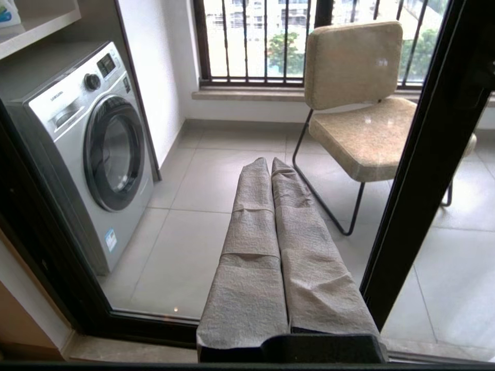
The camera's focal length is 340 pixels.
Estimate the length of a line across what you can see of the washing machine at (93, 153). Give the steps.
Real size ≈ 83.6 cm
Opposite edges: (46, 44), (130, 236)
Size in pixels = √((130 - 46)² + (236 - 44)²) = 210 px
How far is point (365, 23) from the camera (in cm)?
151.1
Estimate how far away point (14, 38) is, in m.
1.071
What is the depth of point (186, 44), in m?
1.929
